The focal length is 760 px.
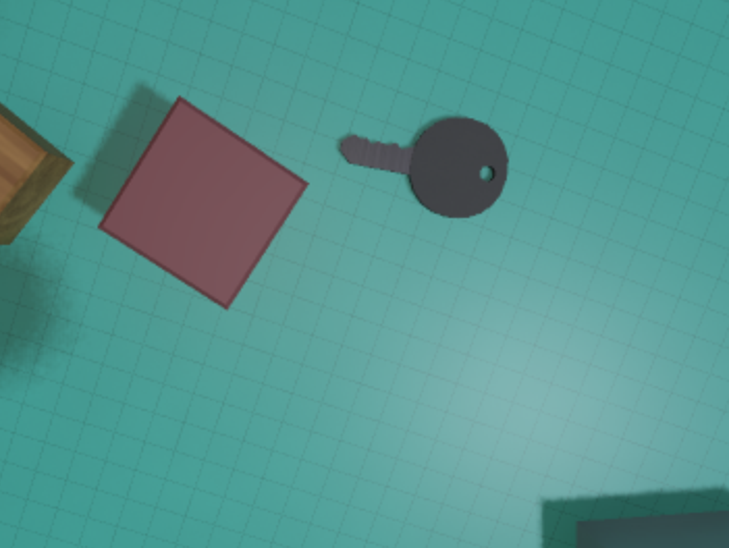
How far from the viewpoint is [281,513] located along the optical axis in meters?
0.203

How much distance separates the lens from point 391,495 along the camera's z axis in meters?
0.207

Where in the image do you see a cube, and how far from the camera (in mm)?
(202,204), 163 mm

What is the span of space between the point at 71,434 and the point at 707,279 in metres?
0.178

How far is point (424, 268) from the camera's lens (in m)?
0.204

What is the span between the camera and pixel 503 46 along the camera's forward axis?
8.03 inches

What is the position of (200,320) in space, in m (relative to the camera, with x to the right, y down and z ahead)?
(-0.044, 0.013, 0.197)

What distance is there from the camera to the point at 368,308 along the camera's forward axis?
203mm

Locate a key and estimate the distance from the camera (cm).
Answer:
(443, 165), 20.0 cm

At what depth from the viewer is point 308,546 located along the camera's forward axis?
204mm

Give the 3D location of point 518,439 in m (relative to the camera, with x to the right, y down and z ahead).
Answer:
(0.042, 0.046, 0.211)

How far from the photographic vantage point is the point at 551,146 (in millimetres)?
207

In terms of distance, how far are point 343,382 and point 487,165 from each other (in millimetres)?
68

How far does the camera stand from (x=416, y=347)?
0.673ft
